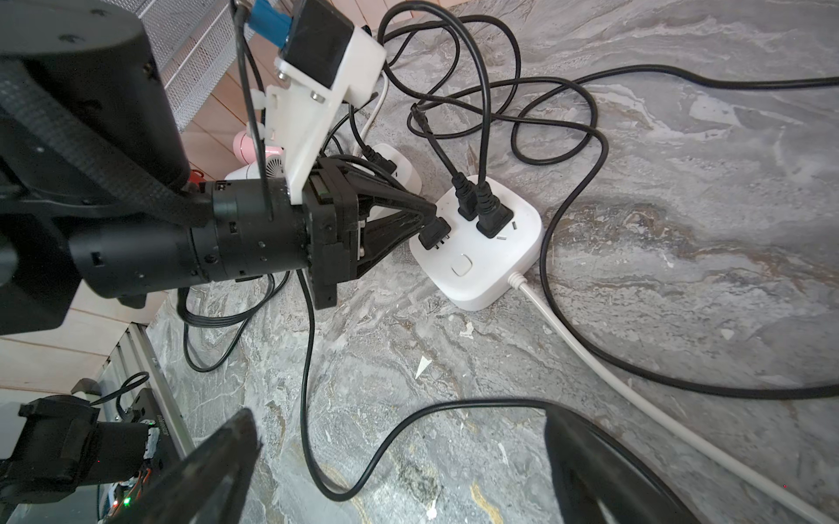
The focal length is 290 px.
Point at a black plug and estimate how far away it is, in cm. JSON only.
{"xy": [441, 230], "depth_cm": 25.6}
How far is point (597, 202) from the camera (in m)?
0.24
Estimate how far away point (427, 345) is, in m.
0.27
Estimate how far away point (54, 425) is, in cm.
29.6
